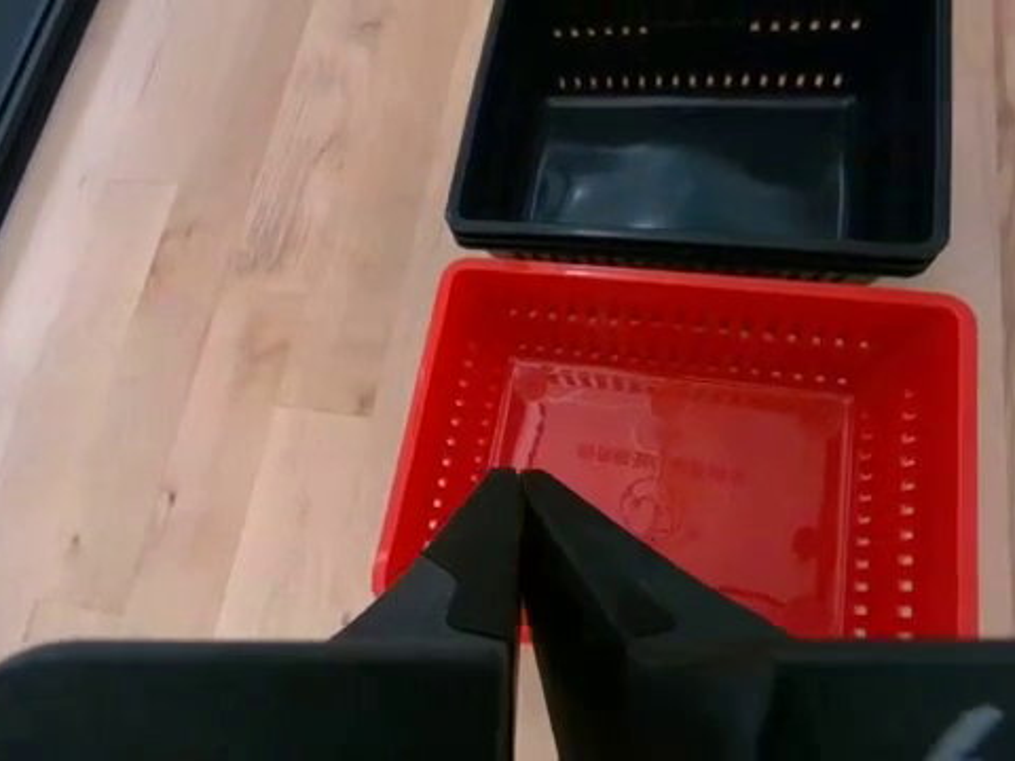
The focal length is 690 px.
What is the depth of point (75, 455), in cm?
32.5
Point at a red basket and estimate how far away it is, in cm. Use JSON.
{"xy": [747, 409], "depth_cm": 24.7}
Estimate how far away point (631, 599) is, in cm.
6.5
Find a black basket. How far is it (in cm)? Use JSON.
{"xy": [705, 134], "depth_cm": 29.3}
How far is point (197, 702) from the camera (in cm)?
3.6
